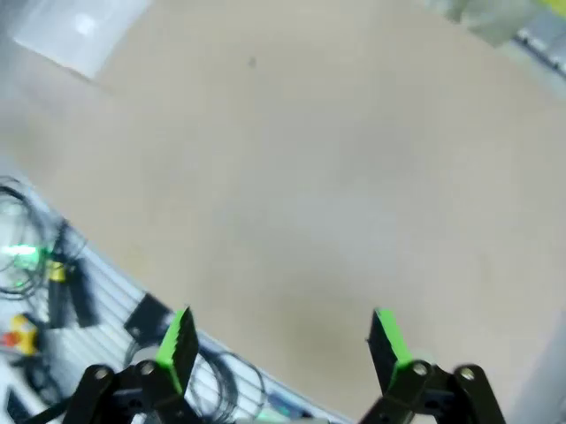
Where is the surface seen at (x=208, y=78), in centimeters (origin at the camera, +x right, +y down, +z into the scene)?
(-11.3, -21.3, 43.2)

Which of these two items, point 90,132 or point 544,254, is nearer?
point 544,254

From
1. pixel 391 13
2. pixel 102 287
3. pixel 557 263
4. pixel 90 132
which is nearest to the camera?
pixel 557 263

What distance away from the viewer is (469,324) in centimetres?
35.9

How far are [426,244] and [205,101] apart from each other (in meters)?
0.360

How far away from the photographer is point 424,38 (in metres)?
0.401

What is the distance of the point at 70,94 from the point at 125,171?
22.9 cm

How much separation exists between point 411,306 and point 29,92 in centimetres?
81.5

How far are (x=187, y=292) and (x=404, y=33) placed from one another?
496mm

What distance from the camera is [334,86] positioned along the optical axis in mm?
409

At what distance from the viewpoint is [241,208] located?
412 millimetres

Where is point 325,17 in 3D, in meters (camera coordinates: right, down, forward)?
(0.063, -0.315, 0.419)

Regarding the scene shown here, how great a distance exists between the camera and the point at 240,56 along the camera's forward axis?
16.87 inches

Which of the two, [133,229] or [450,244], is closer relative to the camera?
[450,244]

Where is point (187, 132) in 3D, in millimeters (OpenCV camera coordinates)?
(-139, -127, 429)

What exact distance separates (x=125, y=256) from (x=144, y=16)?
428 mm

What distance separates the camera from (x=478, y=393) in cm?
7.4

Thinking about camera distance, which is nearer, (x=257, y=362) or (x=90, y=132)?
(x=257, y=362)

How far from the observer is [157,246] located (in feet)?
1.390

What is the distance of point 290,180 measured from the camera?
0.406 m

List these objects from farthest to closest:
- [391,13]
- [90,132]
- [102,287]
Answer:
[102,287] → [90,132] → [391,13]

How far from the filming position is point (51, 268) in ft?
1.907

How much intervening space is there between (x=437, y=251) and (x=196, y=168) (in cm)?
33.7
